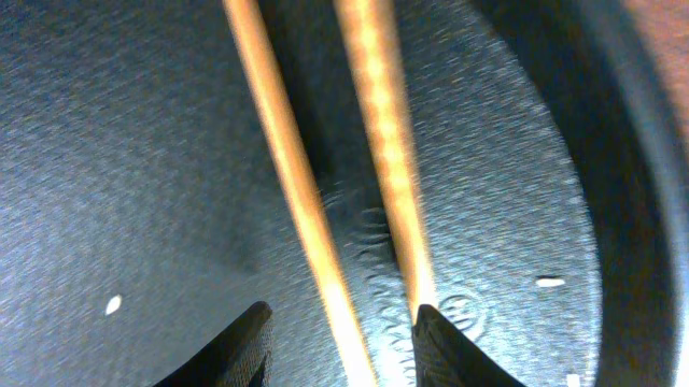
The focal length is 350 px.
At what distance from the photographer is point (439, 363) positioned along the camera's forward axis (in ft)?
0.233

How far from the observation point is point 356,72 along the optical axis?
92 mm

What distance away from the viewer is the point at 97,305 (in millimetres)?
110

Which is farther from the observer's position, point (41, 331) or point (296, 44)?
point (41, 331)

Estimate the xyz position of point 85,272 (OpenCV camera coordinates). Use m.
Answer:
(-0.079, 0.025, 0.107)

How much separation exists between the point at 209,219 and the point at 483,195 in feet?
0.265

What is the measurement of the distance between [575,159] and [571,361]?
0.070 m

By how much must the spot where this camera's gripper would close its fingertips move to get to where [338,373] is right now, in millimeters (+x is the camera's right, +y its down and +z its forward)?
(-1, 26, 23)

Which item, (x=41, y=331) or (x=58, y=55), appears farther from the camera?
(x=41, y=331)

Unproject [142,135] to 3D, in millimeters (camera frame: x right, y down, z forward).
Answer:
(-55, -16, 96)

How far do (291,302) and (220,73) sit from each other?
7.1 centimetres

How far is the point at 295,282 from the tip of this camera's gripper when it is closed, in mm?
21

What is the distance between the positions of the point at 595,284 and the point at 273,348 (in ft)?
0.344

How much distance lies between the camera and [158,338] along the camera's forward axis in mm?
114

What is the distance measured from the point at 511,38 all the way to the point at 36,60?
123mm

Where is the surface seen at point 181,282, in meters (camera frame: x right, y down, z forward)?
(-0.050, 0.028, 0.109)

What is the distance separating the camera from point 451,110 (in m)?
0.095

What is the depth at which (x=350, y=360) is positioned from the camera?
0.114m

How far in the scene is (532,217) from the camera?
0.339 ft

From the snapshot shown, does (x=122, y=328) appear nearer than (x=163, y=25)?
No

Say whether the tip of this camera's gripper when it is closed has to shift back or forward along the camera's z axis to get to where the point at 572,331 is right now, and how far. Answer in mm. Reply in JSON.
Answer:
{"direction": "forward", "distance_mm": 19}

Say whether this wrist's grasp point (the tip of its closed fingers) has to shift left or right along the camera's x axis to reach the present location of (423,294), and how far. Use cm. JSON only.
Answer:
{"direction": "right", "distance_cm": 2.6}

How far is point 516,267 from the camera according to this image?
0.108m

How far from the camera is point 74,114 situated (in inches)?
3.73

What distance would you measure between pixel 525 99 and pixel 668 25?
4.5 centimetres
